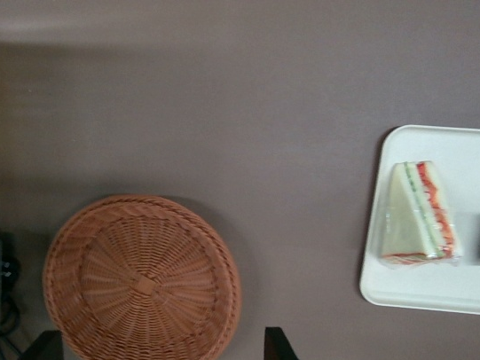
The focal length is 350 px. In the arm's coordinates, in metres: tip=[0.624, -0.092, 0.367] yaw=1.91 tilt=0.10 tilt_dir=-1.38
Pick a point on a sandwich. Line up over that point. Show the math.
Sandwich: pixel (420, 235)
Where the gripper would land: (224, 215)
Offset right in the image ~ 0.248 m
Offset up in the image ~ -0.013 m
Image right, in the arm's axes = (cos(yaw), sin(yaw)) = (cos(1.91), sin(1.91)) = (-0.333, 0.943)
Image up, in the arm's axes = (-sin(yaw), cos(yaw)) = (-0.943, -0.333)
Move = offset right * image right + offset up * image up = 0.248 * (-0.333, 0.943) + (-0.013) * (-0.943, -0.333) = (-0.070, 0.238) m
New position = tip + move = (0.624, -0.092) + (-0.070, 0.238) = (0.554, 0.146) m
Distance to move = sqrt((-0.070)**2 + 0.238**2) = 0.248 m
Lined up to begin with (within 0.02 m)? 0.248 >= 0.02, so no
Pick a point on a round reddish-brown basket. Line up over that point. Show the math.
Round reddish-brown basket: pixel (140, 277)
Where the gripper would land: (224, 215)
Offset right in the image ~ -0.133 m
Offset up in the image ~ -0.097 m
Image right, in the arm's axes = (cos(yaw), sin(yaw)) = (cos(1.91), sin(1.91)) = (-0.333, 0.943)
Image up, in the arm's axes = (-sin(yaw), cos(yaw)) = (-0.943, -0.333)
Move = offset right * image right + offset up * image up = -0.133 * (-0.333, 0.943) + (-0.097) * (-0.943, -0.333) = (0.136, -0.093) m
New position = tip + move = (0.624, -0.092) + (0.136, -0.093) = (0.760, -0.185) m
Distance to move = sqrt(0.136**2 + (-0.093)**2) = 0.165 m
Lined up to begin with (within 0.02 m)? 0.165 >= 0.02, so no
